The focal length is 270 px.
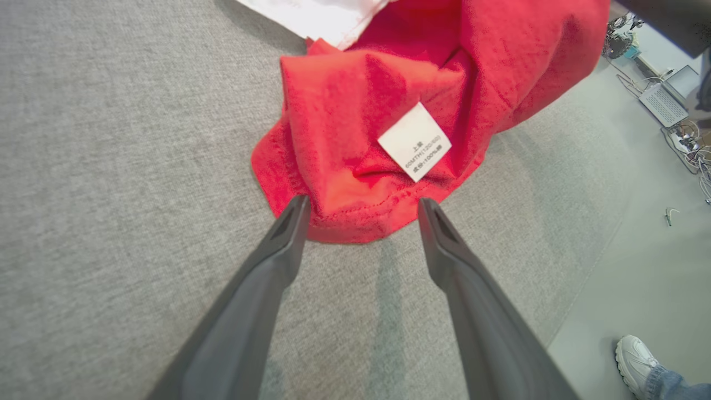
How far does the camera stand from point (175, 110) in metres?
0.12

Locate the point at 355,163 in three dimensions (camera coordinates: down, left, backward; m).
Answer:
(-0.014, 0.000, -0.132)

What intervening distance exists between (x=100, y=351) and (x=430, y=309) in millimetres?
131

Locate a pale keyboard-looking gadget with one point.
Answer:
[663, 103]

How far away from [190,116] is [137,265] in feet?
0.22

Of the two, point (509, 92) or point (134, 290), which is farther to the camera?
point (509, 92)

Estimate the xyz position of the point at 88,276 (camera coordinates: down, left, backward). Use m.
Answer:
(0.028, 0.089, -0.086)

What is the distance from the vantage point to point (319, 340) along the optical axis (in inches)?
4.23

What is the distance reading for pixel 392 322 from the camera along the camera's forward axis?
4.88 inches

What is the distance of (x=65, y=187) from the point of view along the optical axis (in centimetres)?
9.3

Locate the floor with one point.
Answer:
[639,267]

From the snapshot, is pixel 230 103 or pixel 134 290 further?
pixel 230 103

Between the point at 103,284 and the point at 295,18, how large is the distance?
6.54 inches

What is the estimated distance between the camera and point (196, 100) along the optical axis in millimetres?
127

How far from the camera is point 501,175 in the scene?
203 millimetres

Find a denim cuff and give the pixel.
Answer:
[674,383]

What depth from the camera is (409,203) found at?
14.5cm

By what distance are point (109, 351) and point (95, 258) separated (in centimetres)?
3.1

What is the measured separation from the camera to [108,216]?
9.5 centimetres
